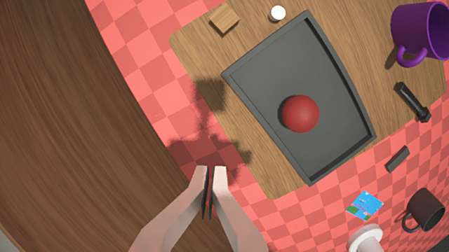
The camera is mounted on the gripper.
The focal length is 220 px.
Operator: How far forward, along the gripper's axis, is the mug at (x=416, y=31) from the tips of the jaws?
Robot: 9.9 centimetres.
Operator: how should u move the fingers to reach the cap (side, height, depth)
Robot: Right by 6.5 centimetres / up by 11.9 centimetres / forward by 13.4 centimetres.
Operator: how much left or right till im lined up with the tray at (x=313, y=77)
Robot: Right by 12.1 centimetres.
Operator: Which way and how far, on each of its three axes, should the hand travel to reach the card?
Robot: Right by 28.1 centimetres / down by 19.4 centimetres / forward by 14.9 centimetres.
